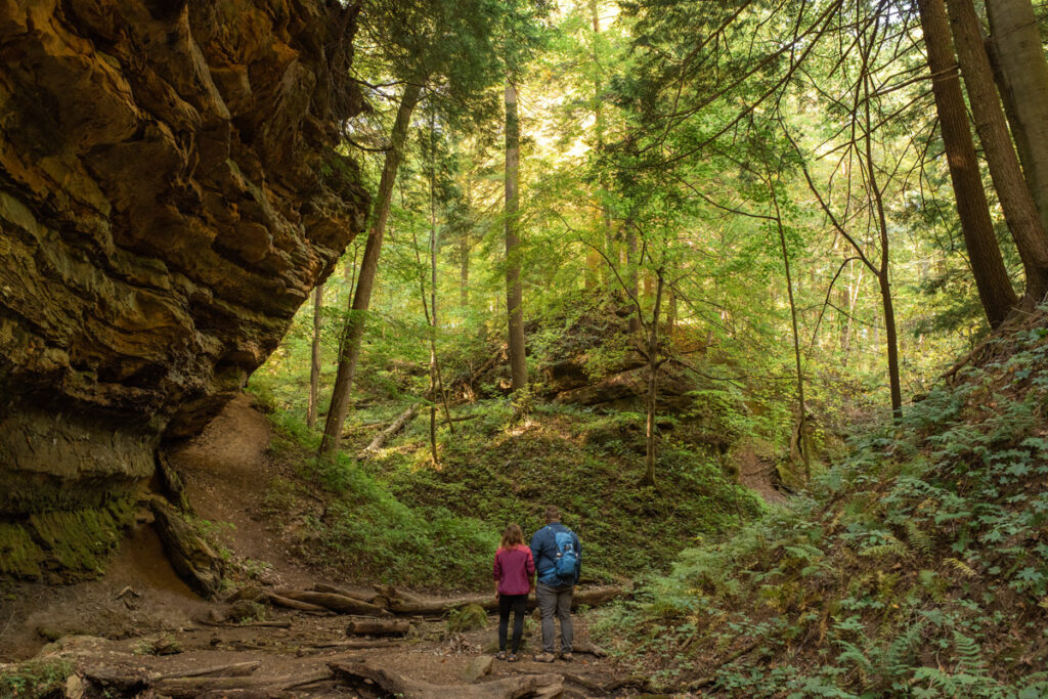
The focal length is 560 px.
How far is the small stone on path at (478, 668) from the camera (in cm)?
579.3
